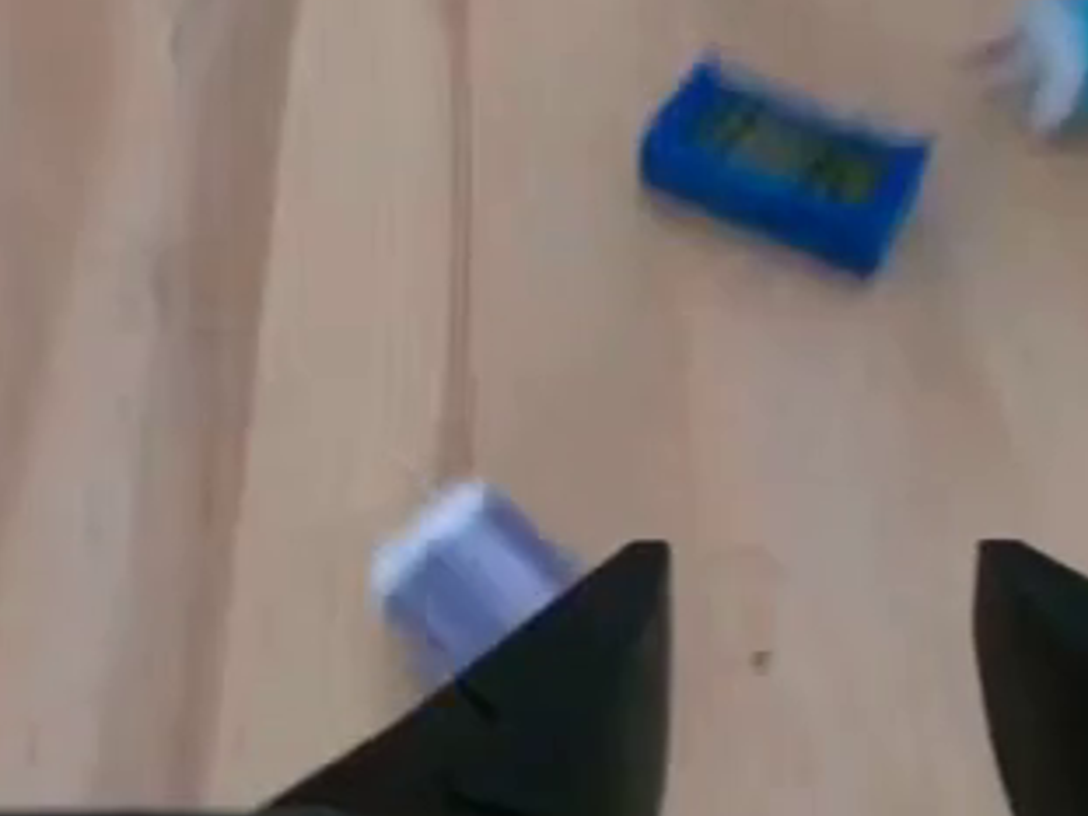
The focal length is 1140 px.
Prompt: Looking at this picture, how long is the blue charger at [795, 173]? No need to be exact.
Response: 6 centimetres

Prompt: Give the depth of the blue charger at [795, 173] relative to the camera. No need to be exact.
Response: 27 centimetres

